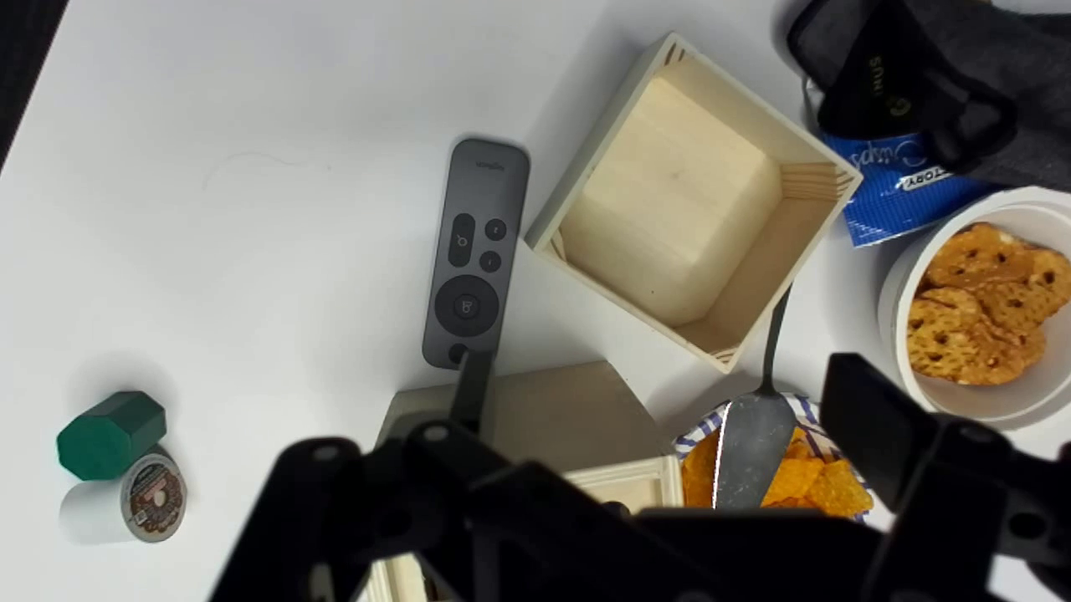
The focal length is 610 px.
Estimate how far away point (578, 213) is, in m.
0.376
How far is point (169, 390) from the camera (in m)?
0.372
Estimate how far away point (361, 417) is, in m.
0.388
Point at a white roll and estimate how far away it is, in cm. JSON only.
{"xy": [128, 508], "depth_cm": 33.7}
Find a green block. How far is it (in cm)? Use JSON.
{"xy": [120, 427], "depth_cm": 33.4}
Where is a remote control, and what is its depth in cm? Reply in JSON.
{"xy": [489, 164], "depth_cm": 36.1}
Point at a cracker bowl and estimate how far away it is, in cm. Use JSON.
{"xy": [1027, 211], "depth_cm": 36.9}
